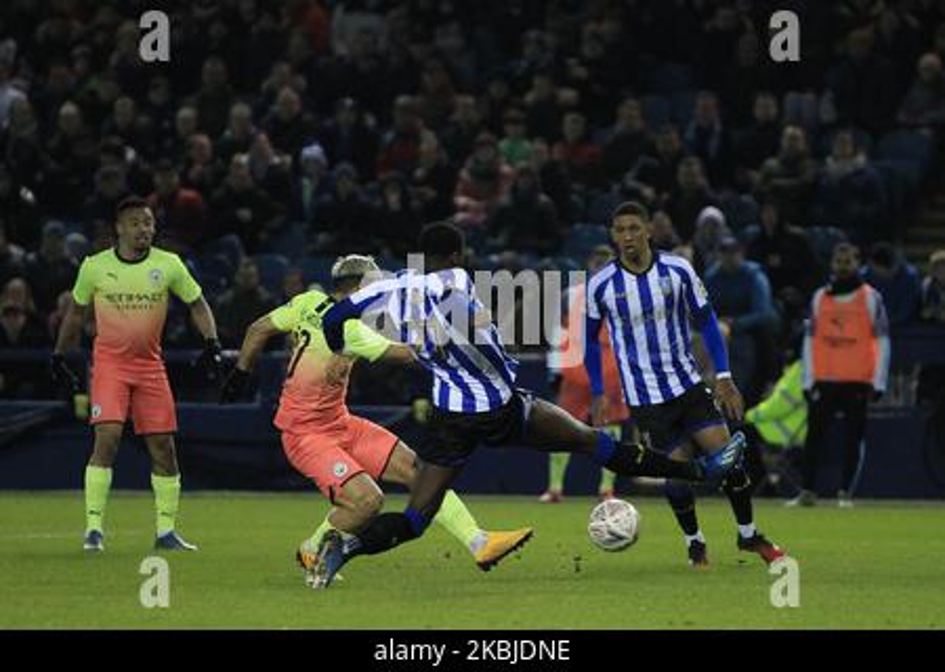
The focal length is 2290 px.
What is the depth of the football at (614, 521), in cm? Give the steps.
Endpoints: (614, 497), (614, 552)
True span: about 30.0 cm
Apparent span = 552 - 497 = 55 px
Distance = focal length * true span / apparent span = 2290 * 30.0 / 55 = 1249.1 cm
